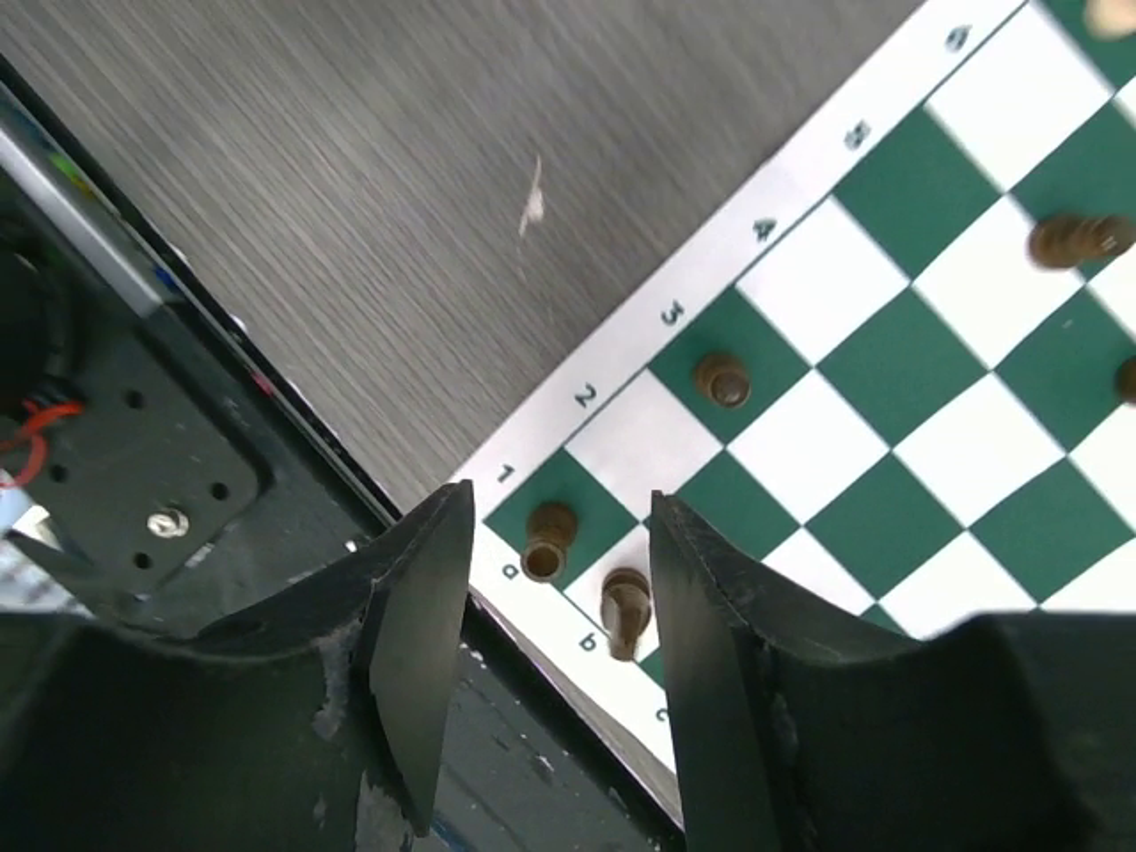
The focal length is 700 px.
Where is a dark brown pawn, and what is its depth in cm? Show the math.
Pixel: (1062, 240)
Edges: (1082, 217), (1082, 261)
Span in pixels = 261 − 217 = 44 px
Physical span ≈ 1.2 cm
Depth = focal length × physical span ÷ span in pixels = 700 × 1.2 ÷ 44 = 19.1 cm
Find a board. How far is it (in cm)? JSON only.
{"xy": [925, 460], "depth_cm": 21.8}
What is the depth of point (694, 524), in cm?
12.1
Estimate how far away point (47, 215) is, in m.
0.222
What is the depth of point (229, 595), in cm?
24.5
